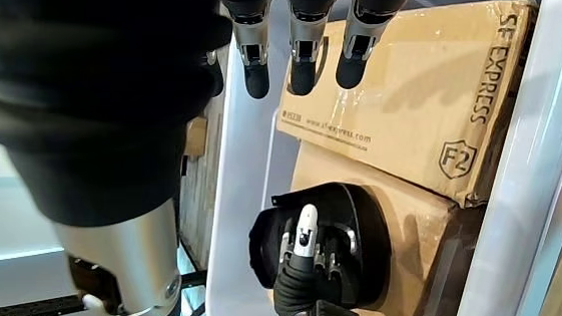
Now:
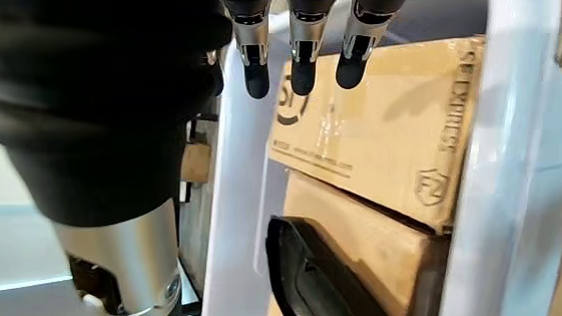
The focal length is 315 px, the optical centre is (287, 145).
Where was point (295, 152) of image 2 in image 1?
[306, 124]
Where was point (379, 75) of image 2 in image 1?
[404, 42]
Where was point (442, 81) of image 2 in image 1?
[477, 47]
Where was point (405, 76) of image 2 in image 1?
[435, 42]
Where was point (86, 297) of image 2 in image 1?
on the gripper
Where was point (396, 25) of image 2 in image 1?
out of view
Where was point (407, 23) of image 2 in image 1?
out of view
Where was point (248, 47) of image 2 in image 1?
on the gripper
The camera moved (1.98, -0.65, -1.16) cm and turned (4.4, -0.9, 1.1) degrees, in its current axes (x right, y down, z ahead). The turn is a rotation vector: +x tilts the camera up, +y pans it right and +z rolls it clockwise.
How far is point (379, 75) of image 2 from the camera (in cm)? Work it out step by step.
In image 1: (404, 42)
Lens distortion: small
Without the rotation = (404, 42) rotated by (-4.4, 0.9, -1.1) degrees = (405, 65)
Shift in x = 405 - 379 = 26 px
Pixels from centre = 405 - 287 = 118 px
Depth = (focal length · move right - pixels from centre · move ahead) / shift = (315 · 1.98 - 118 · (-1.16)) / 26 = (623.7 - (-136.88)) / 26 = 760.58 / 26 = 29.3 cm
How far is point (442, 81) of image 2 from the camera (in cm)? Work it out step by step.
In image 1: (477, 47)
Lens distortion: small
Without the rotation = (477, 47) rotated by (-4.4, 0.9, -1.1) degrees = (478, 69)
Shift in x = 478 - 442 = 36 px
Pixels from centre = 478 - 287 = 191 px
Depth = (focal length · move right - pixels from centre · move ahead) / shift = (315 · 1.98 - 191 · (-1.16)) / 36 = (623.7 - (-221.56)) / 36 = 845.26 / 36 = 23.5 cm
